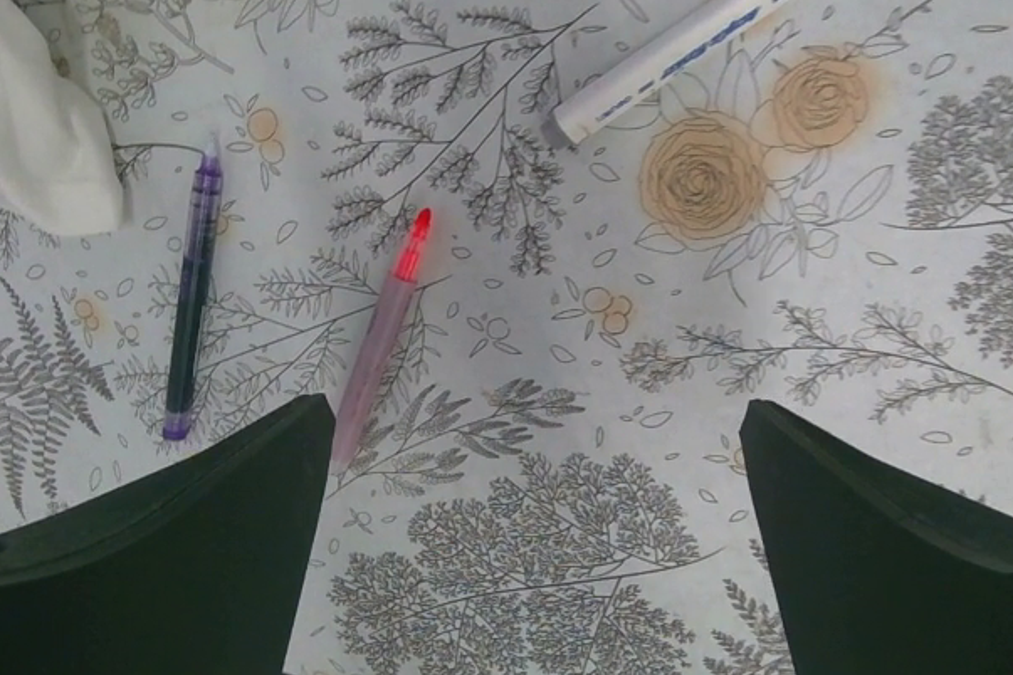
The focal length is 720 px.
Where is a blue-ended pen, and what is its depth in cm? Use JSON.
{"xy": [199, 245], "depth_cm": 26.7}
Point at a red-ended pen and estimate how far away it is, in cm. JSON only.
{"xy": [397, 294], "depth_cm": 24.9}
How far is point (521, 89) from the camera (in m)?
0.23
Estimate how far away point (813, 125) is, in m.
0.21
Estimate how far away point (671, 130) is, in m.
0.23
